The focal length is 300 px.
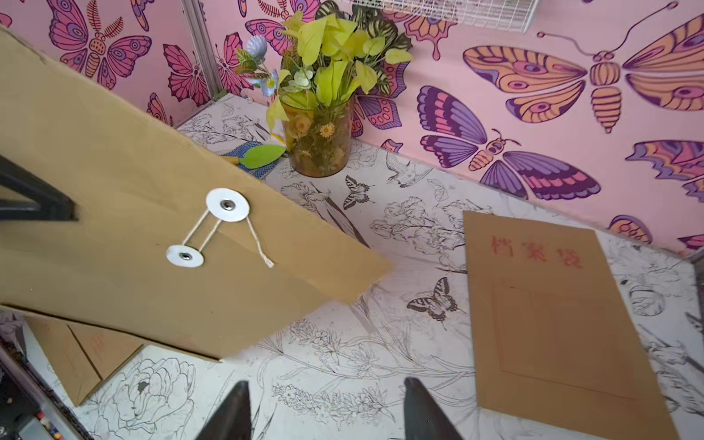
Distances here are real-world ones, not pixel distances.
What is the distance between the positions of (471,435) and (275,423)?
10.11 inches

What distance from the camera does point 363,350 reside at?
0.46 m

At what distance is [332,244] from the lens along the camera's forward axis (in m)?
0.20

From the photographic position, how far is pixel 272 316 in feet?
0.82

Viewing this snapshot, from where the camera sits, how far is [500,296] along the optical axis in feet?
1.69

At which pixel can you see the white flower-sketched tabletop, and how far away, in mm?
(369,357), 450 mm

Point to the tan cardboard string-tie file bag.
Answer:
(128, 204)

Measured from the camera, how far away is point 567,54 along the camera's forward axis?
0.51m

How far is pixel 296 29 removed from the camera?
0.54m

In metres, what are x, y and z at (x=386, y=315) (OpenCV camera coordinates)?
(0.053, 0.144, 0.491)

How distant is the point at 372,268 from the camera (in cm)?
20.9

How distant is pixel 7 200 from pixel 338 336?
15.71 inches

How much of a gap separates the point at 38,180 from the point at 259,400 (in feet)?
1.19

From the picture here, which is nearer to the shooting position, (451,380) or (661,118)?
(451,380)

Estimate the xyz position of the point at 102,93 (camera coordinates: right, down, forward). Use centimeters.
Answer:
(-11.1, -5.2, 12.5)

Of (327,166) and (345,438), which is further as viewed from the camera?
(327,166)

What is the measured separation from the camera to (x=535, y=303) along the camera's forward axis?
51.1cm

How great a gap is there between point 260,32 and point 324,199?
44.1 centimetres
